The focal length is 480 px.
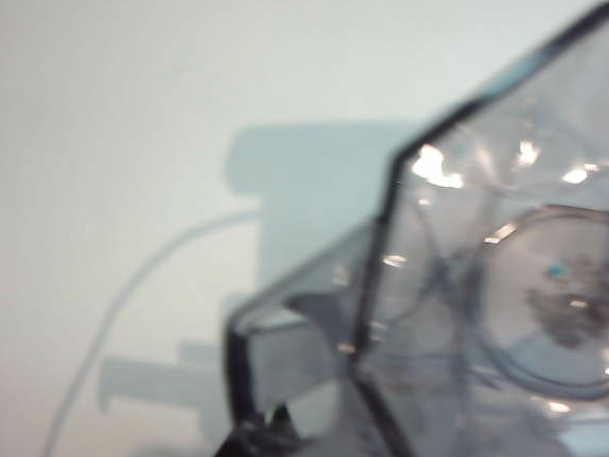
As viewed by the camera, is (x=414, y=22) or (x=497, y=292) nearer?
(x=497, y=292)

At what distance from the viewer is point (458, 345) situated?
0.157m

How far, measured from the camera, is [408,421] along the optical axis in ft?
0.537

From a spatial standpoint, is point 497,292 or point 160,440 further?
point 160,440

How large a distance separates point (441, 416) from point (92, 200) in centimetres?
17.9

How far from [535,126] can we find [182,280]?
0.485ft

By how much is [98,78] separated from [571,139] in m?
0.209

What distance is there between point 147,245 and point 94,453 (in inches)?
3.69

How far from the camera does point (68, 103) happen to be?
243 millimetres

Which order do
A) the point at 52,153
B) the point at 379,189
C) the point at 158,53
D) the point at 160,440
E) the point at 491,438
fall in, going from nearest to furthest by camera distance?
the point at 491,438
the point at 379,189
the point at 160,440
the point at 158,53
the point at 52,153

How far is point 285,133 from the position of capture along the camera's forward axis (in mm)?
193

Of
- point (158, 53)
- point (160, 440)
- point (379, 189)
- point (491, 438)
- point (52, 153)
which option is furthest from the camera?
point (52, 153)

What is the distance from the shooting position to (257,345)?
18.6 cm

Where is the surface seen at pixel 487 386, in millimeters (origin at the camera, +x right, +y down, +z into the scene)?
(58, 51, 153)

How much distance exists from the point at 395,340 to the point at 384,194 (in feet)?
0.171

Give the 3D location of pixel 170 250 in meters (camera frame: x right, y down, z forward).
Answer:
(-0.058, 0.010, 0.209)

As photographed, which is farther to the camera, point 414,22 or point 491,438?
point 414,22

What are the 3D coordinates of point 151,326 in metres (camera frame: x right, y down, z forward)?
(-0.066, 0.042, 0.209)

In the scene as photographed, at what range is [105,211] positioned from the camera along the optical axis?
226 mm

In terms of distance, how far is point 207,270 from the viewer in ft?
0.659

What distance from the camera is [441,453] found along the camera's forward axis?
0.521 feet

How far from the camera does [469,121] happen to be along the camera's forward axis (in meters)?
0.164

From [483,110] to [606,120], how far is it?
0.121 ft
